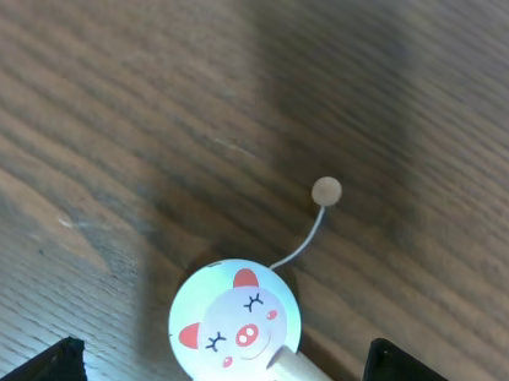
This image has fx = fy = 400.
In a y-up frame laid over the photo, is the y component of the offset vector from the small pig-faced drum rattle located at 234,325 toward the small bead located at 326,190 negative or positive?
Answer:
Positive.
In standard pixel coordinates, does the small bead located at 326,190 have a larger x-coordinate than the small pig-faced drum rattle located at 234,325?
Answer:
Yes.
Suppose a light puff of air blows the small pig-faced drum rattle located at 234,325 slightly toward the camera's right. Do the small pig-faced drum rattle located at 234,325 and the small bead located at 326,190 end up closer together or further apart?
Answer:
Closer together.
